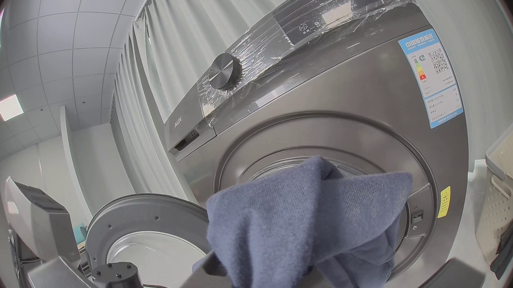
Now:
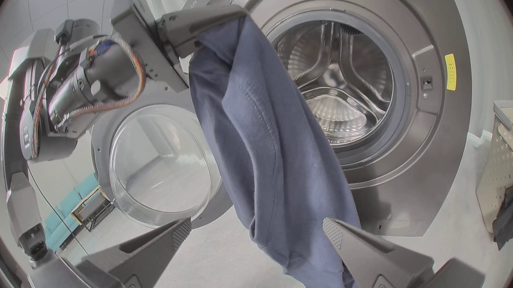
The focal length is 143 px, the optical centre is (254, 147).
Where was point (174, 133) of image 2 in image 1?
[168, 256]
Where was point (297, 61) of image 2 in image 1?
hidden
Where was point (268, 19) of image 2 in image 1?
[255, 162]
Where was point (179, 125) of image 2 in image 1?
[172, 250]
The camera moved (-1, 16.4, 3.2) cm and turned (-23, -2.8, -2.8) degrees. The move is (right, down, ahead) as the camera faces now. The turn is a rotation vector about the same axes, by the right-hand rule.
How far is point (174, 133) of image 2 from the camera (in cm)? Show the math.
Same point in image 1: (168, 256)
Lens distortion: too large to triangulate
Depth by eye ≈ 31.2 cm
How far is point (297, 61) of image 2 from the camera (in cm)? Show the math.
Same point in image 1: hidden, so can't triangulate
Depth by eye ≈ 47.3 cm
